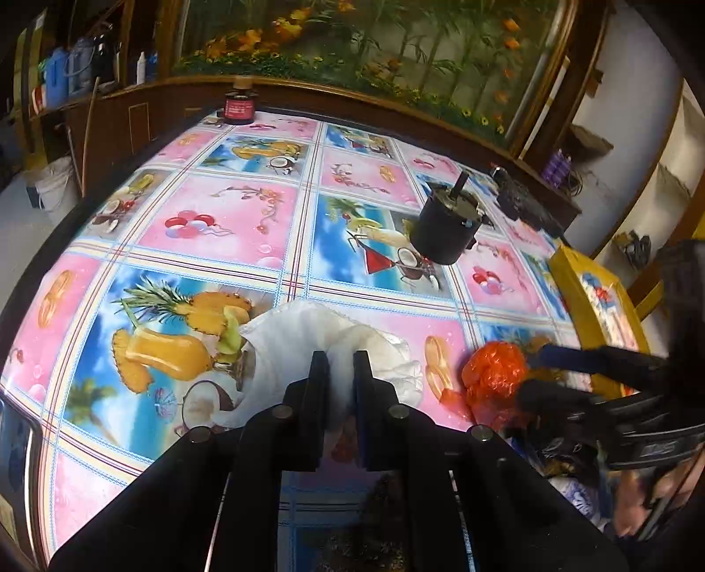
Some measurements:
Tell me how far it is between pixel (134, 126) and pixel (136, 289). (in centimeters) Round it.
About 127 cm
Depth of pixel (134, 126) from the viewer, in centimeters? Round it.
About 81 cm
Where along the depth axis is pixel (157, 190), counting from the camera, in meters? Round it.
About 0.22 m
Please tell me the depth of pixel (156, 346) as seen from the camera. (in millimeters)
About 134 mm
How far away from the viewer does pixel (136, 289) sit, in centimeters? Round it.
About 15 cm
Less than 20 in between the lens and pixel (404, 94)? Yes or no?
No
